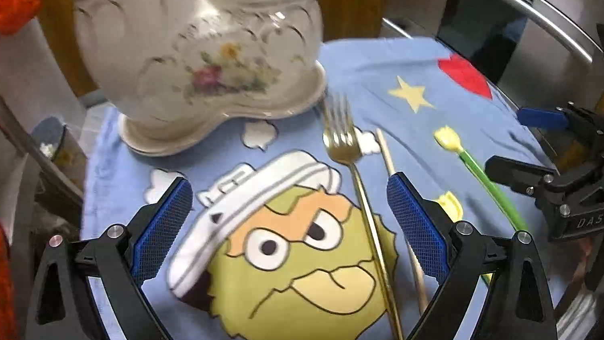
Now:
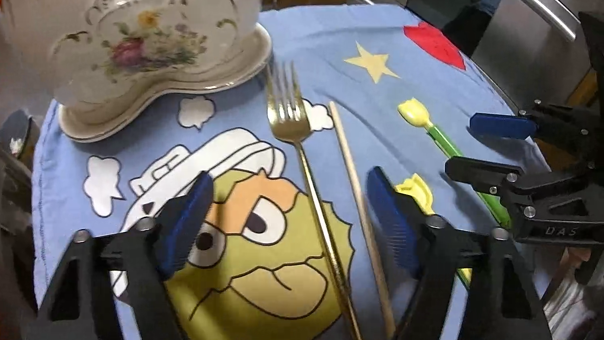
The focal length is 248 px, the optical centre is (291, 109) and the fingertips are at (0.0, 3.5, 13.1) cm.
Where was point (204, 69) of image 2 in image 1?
[271, 97]
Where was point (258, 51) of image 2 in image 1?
[315, 83]
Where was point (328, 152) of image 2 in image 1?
[377, 173]
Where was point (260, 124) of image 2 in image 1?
[317, 147]
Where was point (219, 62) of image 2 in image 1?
[285, 92]
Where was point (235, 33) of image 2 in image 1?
[303, 68]
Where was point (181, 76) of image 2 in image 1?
[249, 102]
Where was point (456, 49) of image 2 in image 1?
[484, 79]
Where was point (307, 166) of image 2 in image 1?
[361, 184]
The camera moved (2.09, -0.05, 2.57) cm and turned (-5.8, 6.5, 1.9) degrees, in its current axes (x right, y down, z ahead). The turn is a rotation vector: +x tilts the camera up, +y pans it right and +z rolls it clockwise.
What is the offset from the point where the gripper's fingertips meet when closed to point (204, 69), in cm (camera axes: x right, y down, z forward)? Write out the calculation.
Match in image 1: (271, 97)
Lens distortion: too large to triangulate
Estimated depth ≈ 15.1 cm
Right of the camera ≈ -5.6 cm
Down from the camera ≈ -2.6 cm
Offset = (right, down, depth) - fingertips = (-5.6, -2.6, 15.1) - (0.0, 3.5, 13.1) = (-5.6, -6.1, 2.0) cm
Would the fingertips close on that exact spot? no
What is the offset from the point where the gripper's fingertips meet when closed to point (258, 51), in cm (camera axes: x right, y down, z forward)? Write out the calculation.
Match in image 1: (315, 83)
Lens distortion: small
Without the rotation = (315, 83) rotated by (5.8, -6.5, -1.9) degrees = (286, 57)
Shift in x = 286 - 258 = 28 px
Pixels from centre = 286 - 291 = -5 px
Depth = (focal length × move right - pixels from centre × move ahead) / shift = (248 × 2.09 - (-5) × 2.57) / 28 = (518.32 - (-12.85)) / 28 = 531.17 / 28 = 19.0 cm
Right of the camera ≈ -2.6 cm
Down from the camera ≈ -4.6 cm
Offset = (right, down, depth) - fingertips = (-2.6, -4.6, 19.0) - (0.0, 3.5, 13.1) = (-2.6, -8.1, 5.9) cm
Would the fingertips close on that exact spot? no
